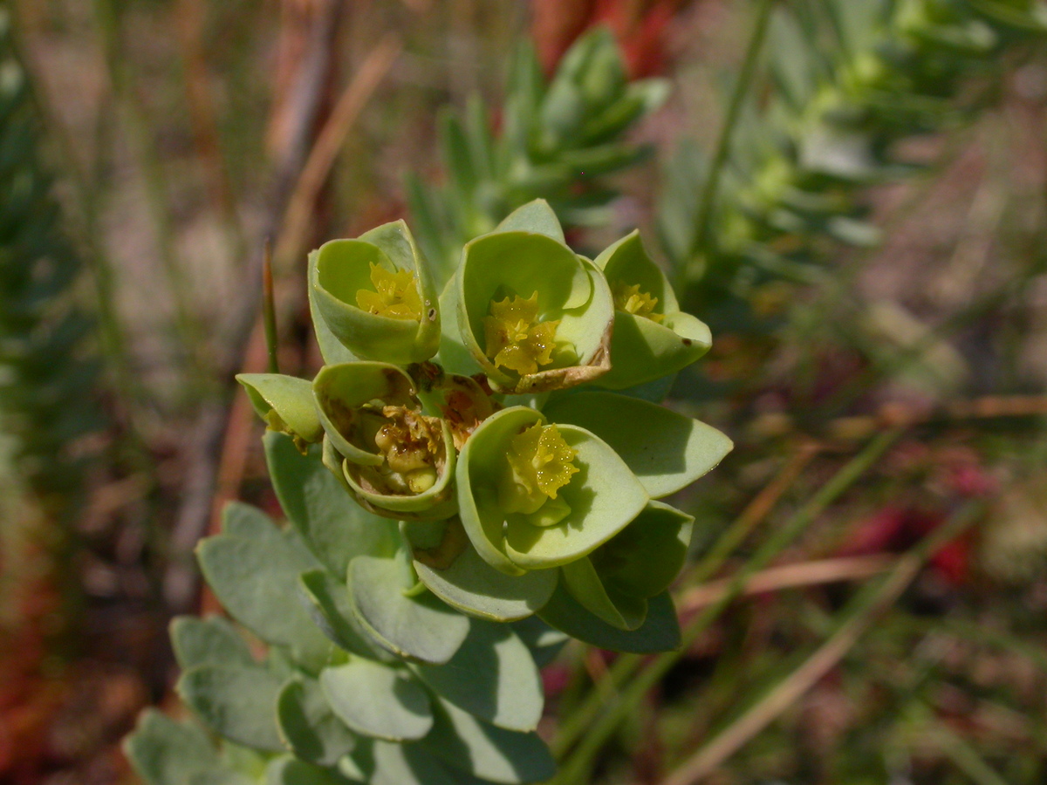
1. Measure how far the fleshy green leaf at (x=646, y=436) and the cup-shaped bract at (x=541, y=492) are from each other. (in centimeters) A rough figure will do. Leave out the unit.
1
